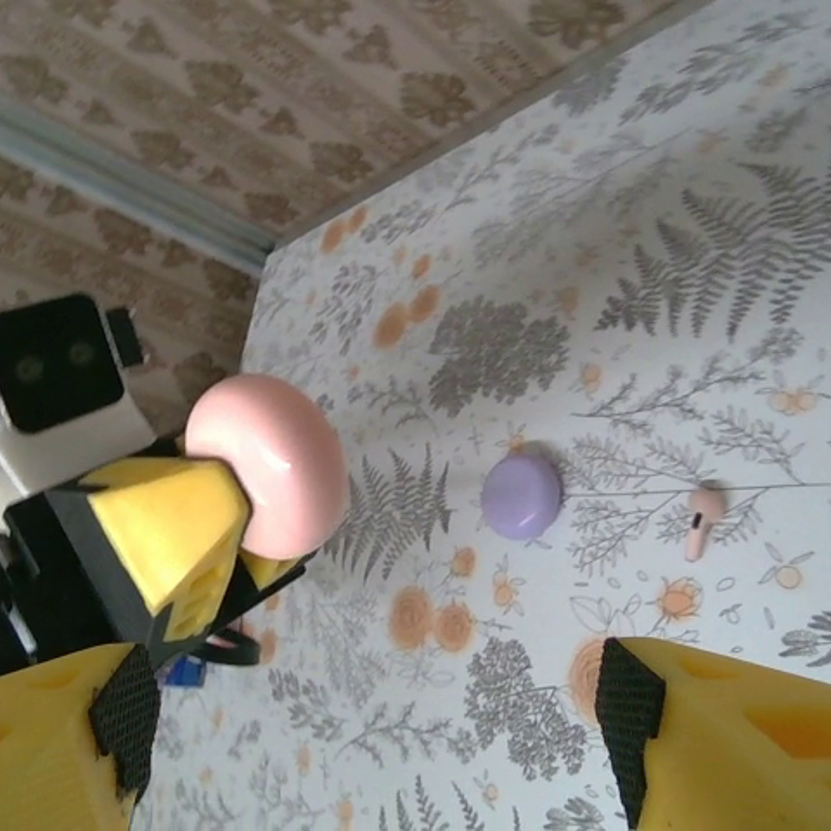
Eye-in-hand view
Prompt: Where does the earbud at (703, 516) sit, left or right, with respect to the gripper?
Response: right

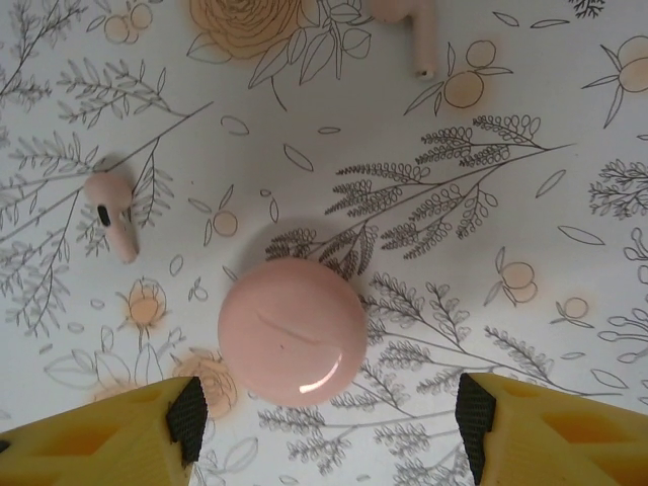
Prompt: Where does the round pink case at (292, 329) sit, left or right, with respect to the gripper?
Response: left

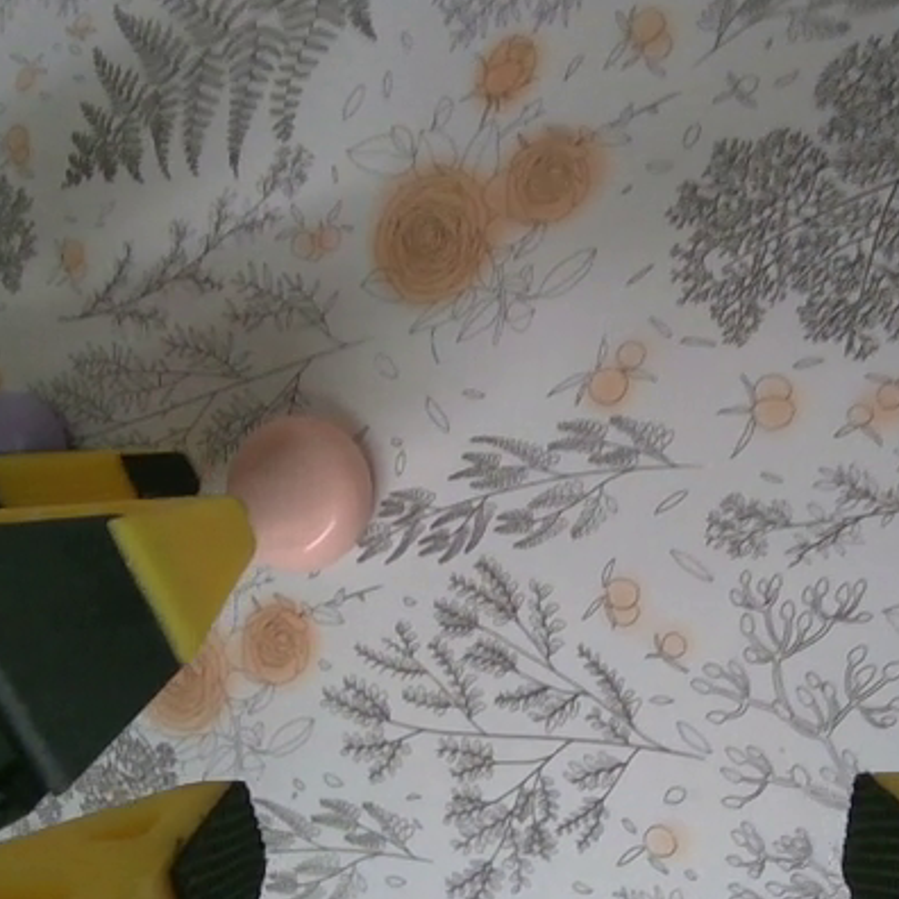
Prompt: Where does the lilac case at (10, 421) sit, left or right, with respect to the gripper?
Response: left

